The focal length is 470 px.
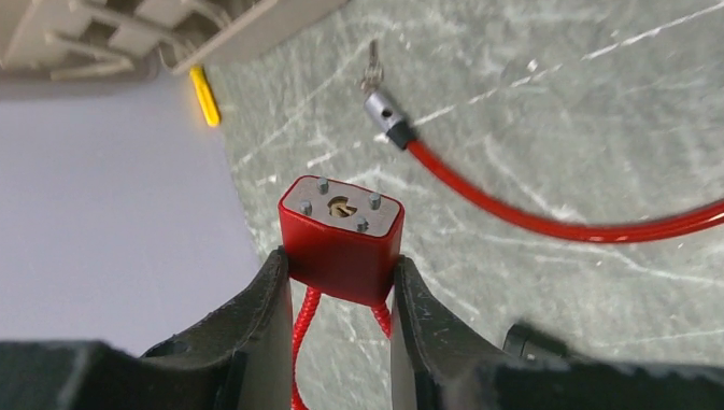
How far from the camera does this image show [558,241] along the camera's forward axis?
38.0 centimetres

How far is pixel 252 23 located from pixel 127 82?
186 mm

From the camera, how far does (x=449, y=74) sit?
41.5 centimetres

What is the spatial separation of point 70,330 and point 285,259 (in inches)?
19.21

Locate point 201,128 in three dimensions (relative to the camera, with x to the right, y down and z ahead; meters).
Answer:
(-0.226, -0.107, 0.659)

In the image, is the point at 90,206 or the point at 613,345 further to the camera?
the point at 90,206

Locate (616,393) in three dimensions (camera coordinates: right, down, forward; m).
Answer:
(0.018, 0.013, 0.032)

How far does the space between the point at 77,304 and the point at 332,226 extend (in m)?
0.506

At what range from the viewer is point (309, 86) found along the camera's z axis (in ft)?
1.744

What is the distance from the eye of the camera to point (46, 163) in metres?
0.517

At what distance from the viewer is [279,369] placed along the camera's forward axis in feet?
0.298

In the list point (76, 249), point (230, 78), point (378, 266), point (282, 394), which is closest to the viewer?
point (282, 394)

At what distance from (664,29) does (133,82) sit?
0.499 metres

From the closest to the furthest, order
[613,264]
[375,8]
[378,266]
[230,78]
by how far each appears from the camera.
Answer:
[378,266], [613,264], [375,8], [230,78]

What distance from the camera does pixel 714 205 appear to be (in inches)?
11.89

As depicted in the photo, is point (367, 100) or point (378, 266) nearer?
point (378, 266)

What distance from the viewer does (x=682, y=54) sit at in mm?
300

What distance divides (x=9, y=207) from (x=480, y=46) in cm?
49.4

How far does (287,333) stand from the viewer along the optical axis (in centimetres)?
9.7

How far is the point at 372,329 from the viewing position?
1.799ft

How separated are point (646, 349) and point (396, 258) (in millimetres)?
320

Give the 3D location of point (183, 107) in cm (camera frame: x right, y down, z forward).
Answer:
(-24.7, -13.5, 64.7)

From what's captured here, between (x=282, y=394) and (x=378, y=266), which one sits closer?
(x=282, y=394)
